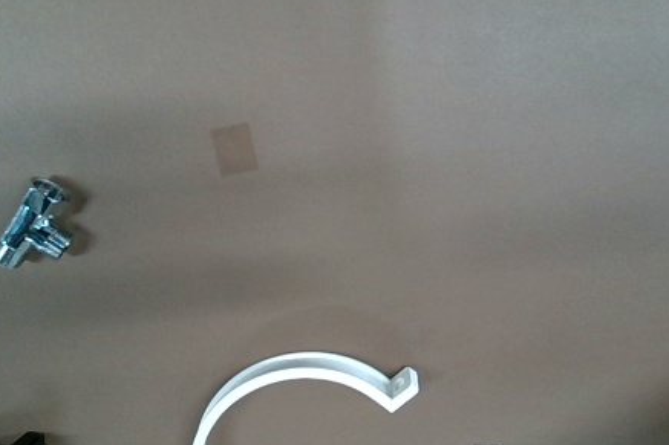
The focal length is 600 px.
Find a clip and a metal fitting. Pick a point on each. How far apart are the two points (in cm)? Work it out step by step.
Clip: at (224, 398), depth ≈ 38.9 cm
Metal fitting: at (32, 222), depth ≈ 35.5 cm
Difference in the image plane ≈ 15.8 cm
Depth difference = 38.9 - 35.5 = 3.4 cm
Total distance = sqrt(difference in the image plane^2 + depth difference^2) = sqrt(15.8^2 + 3.4^2) = 16.2 cm
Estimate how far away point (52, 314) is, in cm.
38.4
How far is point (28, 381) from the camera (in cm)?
39.6
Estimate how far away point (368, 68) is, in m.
0.355
